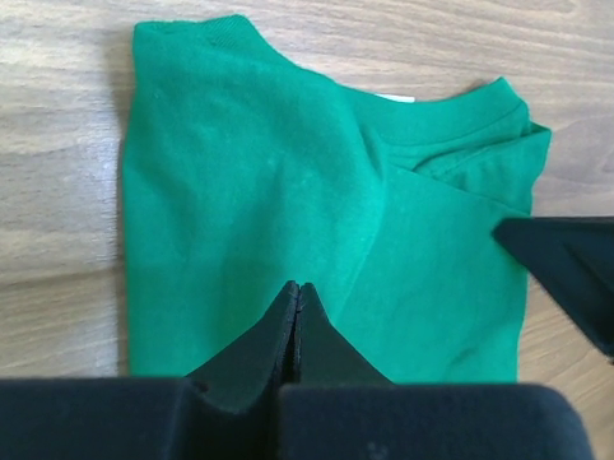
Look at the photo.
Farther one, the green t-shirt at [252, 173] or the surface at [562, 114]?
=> The surface at [562, 114]
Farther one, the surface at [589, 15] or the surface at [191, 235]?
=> The surface at [589, 15]
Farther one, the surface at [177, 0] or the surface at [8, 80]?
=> The surface at [177, 0]
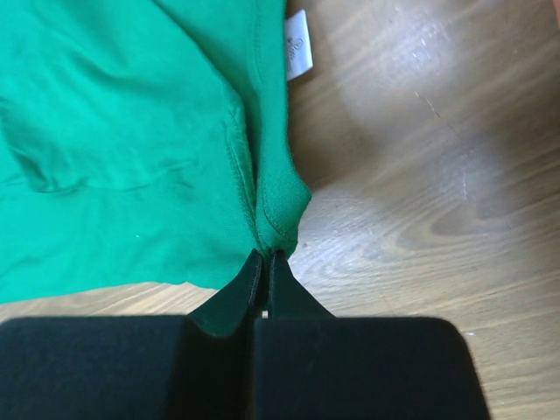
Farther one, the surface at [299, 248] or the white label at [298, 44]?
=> The surface at [299, 248]
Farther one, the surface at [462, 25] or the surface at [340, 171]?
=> The surface at [340, 171]
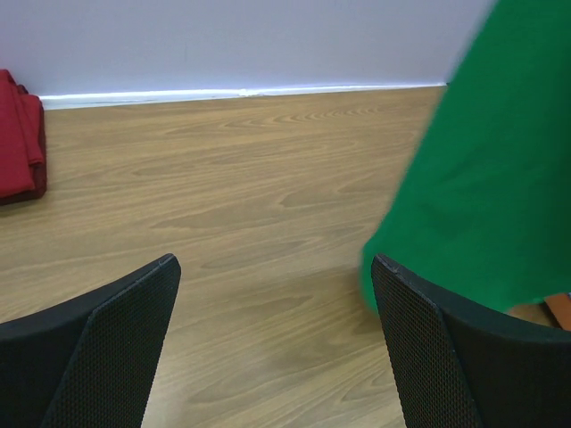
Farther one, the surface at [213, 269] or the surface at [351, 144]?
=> The surface at [351, 144]
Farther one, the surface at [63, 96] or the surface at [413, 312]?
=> The surface at [63, 96]
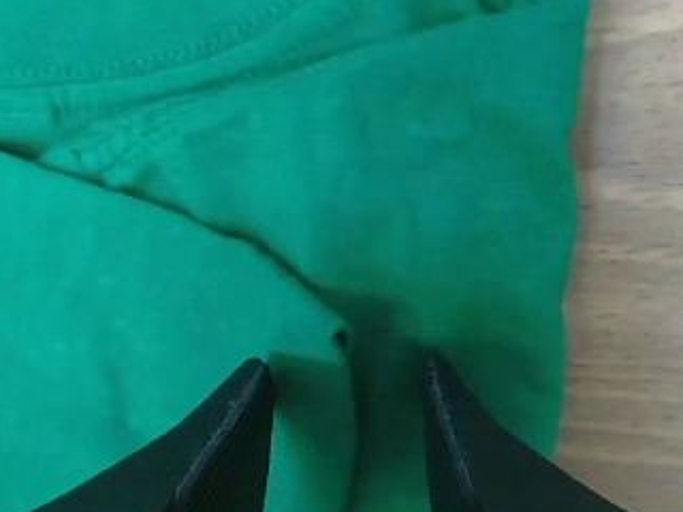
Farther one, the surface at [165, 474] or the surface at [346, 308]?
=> The surface at [346, 308]
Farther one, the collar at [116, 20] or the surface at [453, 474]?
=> The collar at [116, 20]
